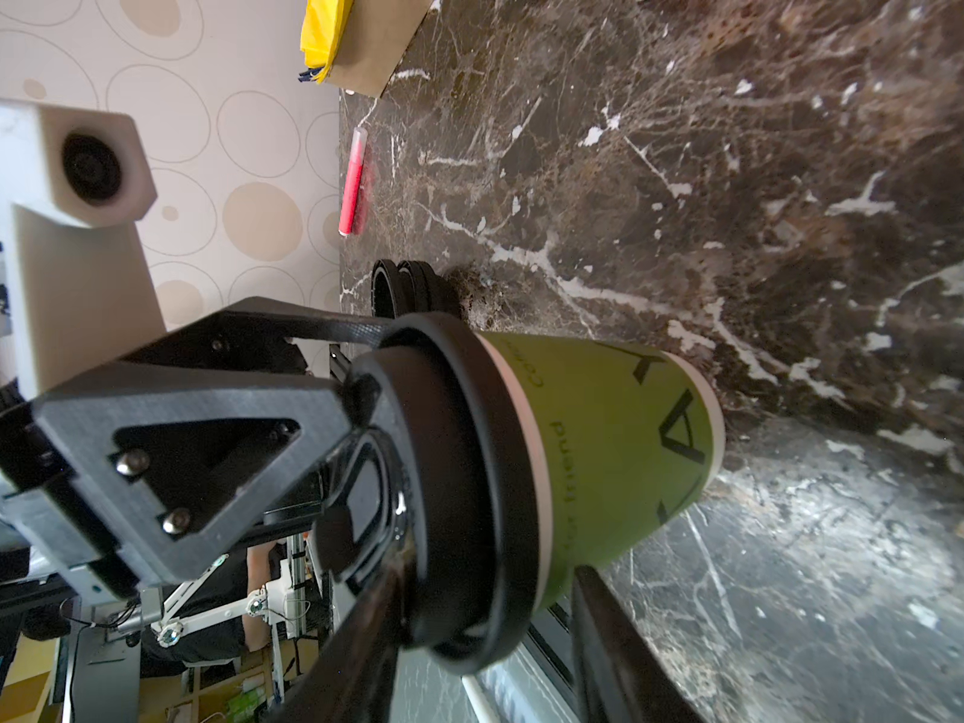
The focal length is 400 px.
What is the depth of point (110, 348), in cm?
13.8
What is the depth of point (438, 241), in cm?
33.4
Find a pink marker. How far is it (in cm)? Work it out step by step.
Position in the image: (361, 131)
Opposite edges: (343, 236), (362, 127)
Size in pixels = √((362 - 343)² + (236 - 127)²) = 111 px
Physical size ≈ 13.0 cm
Depth = focal length × physical size / size in pixels = 400 × 13.0 / 111 = 46.8 cm
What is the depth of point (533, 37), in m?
0.22
